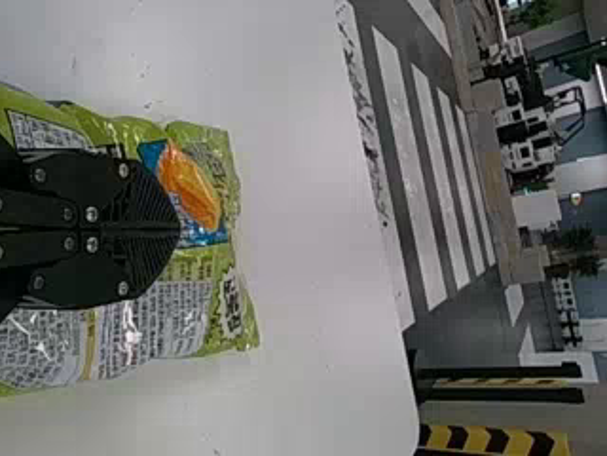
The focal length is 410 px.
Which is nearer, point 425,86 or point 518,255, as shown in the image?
point 425,86

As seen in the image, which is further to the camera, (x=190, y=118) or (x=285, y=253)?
(x=285, y=253)

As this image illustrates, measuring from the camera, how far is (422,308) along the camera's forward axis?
2.92 metres

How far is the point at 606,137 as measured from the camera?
37.920 ft

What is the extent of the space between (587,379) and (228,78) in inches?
296.48

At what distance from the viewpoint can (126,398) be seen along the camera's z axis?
248mm

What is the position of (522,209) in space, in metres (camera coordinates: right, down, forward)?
(4.163, -0.344, 7.805)

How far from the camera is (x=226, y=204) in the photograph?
0.29m

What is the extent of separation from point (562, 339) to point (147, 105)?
48.532 feet

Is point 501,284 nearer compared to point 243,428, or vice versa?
point 243,428

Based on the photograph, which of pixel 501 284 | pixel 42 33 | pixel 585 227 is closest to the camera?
pixel 42 33

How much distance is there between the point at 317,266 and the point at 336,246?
54 millimetres

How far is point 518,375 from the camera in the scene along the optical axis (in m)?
2.29

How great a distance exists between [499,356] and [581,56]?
13.012 feet

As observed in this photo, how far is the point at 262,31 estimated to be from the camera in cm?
45.3

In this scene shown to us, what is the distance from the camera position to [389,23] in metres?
3.61

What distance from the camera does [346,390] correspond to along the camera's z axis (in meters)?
0.45

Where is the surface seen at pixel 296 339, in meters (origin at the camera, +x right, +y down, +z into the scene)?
(-0.006, 0.107, 0.399)

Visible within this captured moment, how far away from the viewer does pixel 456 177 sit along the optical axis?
15.483 feet

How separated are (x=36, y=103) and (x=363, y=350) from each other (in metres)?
0.42

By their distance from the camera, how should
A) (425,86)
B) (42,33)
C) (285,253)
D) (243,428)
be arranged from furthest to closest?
(425,86) > (285,253) > (243,428) > (42,33)

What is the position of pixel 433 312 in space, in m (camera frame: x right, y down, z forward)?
(0.984, 0.640, 3.122)

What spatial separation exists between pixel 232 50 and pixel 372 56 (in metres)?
2.97
